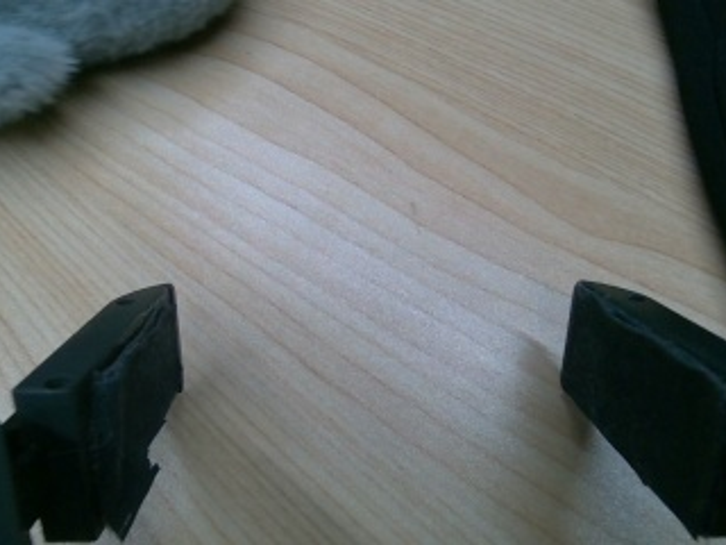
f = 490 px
**Where along the depth axis is point (x=563, y=191), counting from the camera? (Unit: m) Tell me briefly.**
0.129 m, roughly.

**Where along the depth axis is point (x=212, y=341), counting from the camera? (Unit: m) Tell me briefly.**
0.106 m, roughly.

**Where along the depth axis is point (x=429, y=157), counting from the camera? (Unit: m) Tell me briefly.**
0.133 m, roughly.

